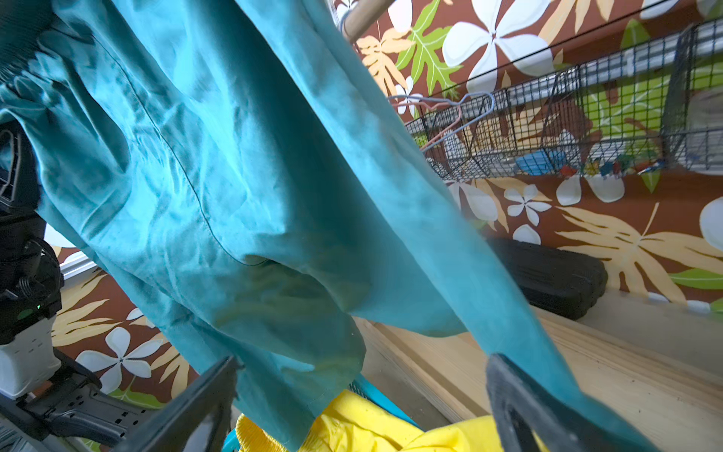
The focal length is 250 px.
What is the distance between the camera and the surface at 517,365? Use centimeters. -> Close to 8.4 centimeters.
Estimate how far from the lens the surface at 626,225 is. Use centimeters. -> Maybe 46.0 centimeters.
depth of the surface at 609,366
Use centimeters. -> 38.2 centimeters, roughly.
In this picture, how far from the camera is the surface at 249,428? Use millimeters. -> Its depth is about 308 millimeters.
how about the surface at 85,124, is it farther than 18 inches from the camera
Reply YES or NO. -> NO
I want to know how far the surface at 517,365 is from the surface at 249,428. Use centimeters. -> About 34.8 centimeters, straight-line.
